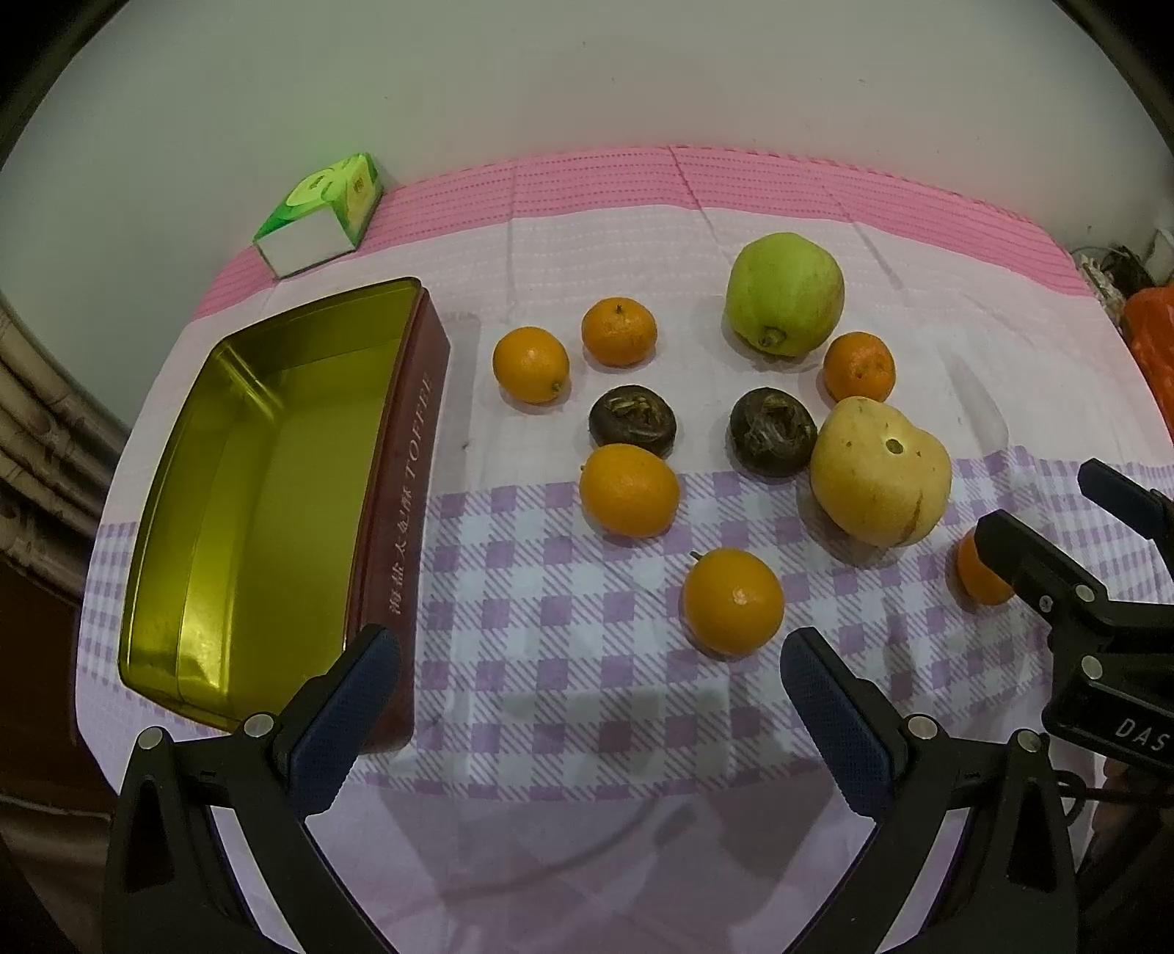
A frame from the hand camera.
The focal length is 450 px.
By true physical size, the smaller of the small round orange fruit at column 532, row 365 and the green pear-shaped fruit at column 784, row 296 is the small round orange fruit.
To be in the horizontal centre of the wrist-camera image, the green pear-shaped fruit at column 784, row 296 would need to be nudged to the left.
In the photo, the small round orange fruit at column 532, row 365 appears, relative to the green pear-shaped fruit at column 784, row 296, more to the left.
